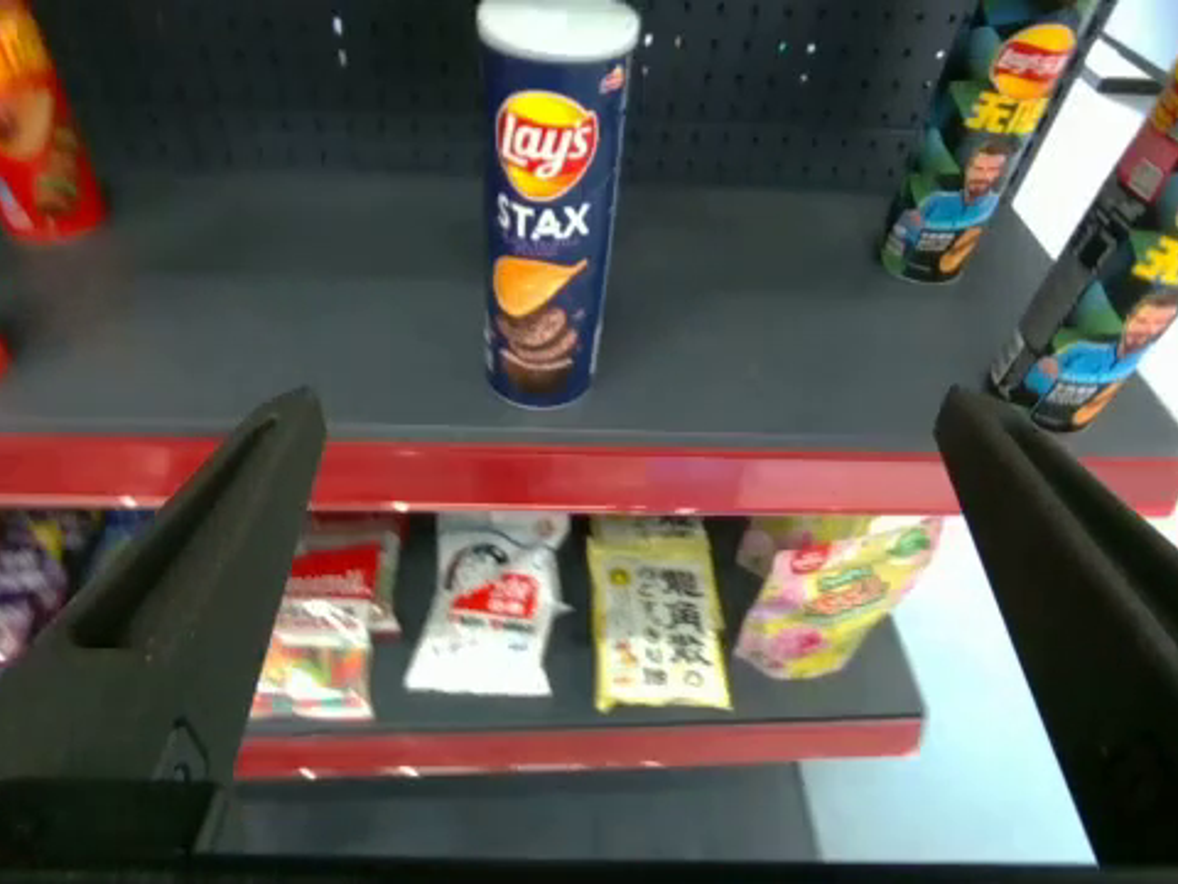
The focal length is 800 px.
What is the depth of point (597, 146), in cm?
34.9
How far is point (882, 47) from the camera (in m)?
0.606
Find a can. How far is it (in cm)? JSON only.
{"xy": [553, 45], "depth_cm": 30.9}
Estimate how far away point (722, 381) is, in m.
0.495
